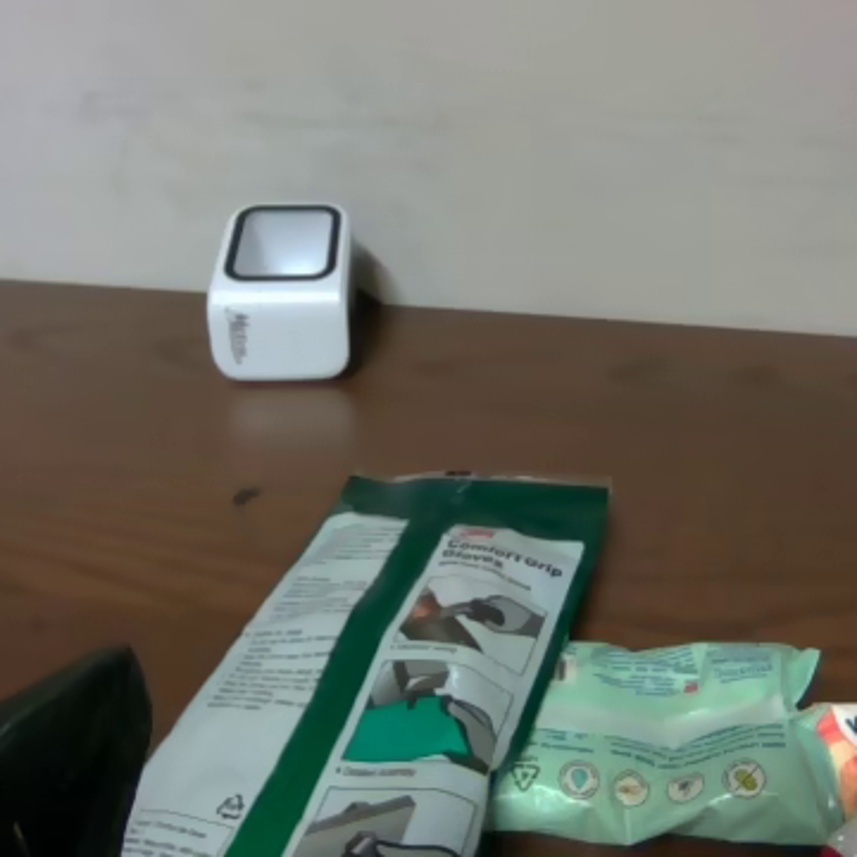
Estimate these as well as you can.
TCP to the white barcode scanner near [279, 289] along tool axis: 407 mm
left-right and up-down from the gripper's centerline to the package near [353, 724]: 57 mm left and 125 mm down
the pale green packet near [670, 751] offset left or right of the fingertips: 48 mm right
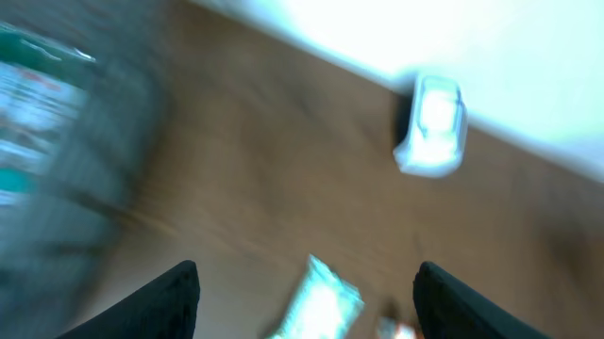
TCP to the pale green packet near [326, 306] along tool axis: 210 mm
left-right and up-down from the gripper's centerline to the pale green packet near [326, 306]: 29 mm right and 265 mm down
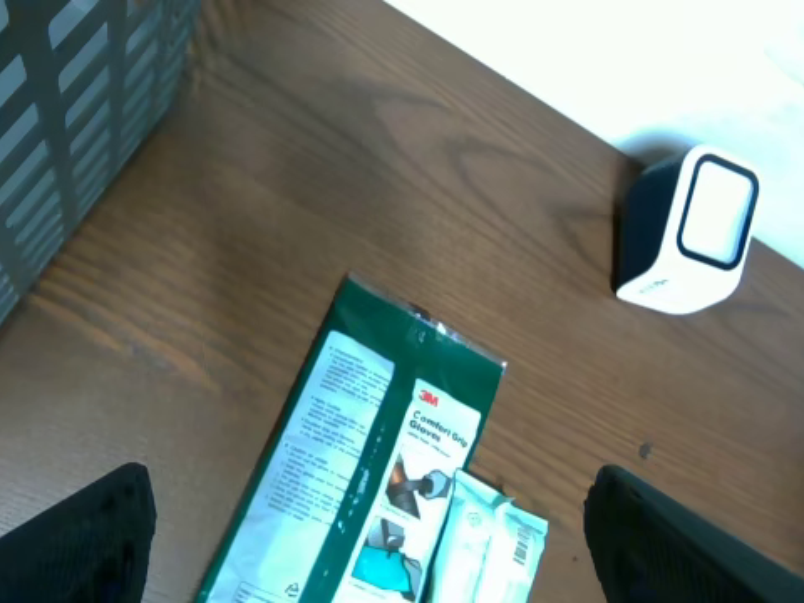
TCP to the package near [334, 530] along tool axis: 167 mm
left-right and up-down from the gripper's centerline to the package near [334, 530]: 19 mm left and 201 mm down
